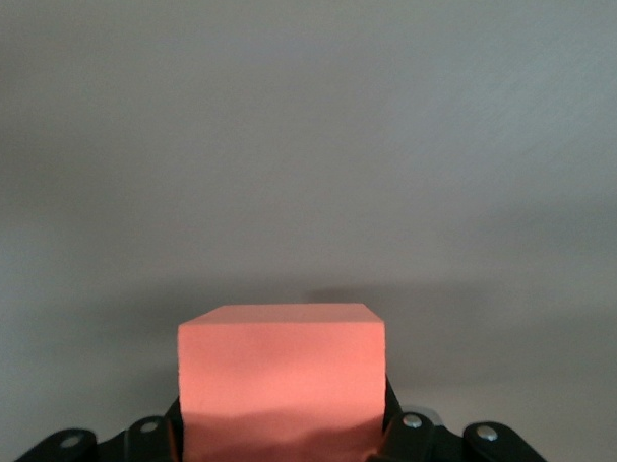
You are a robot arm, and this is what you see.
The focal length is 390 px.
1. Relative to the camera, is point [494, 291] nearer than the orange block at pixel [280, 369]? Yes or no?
No
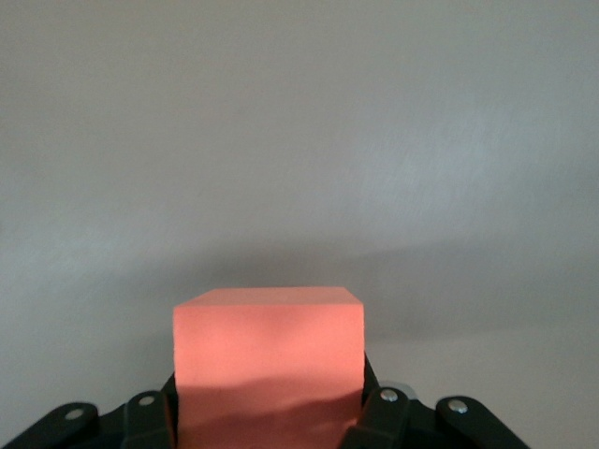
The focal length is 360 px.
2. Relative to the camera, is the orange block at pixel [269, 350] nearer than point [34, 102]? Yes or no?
Yes
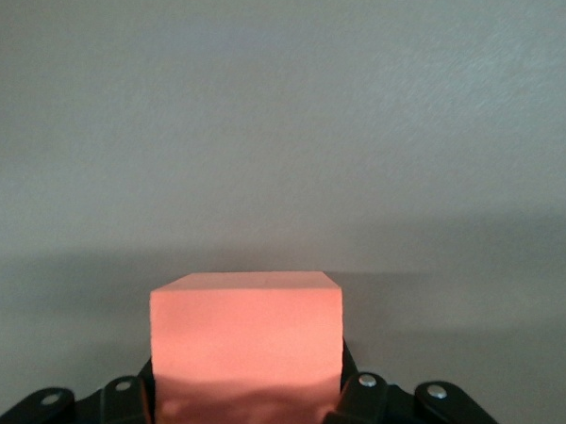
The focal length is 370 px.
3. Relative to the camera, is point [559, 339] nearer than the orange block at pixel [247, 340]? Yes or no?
No
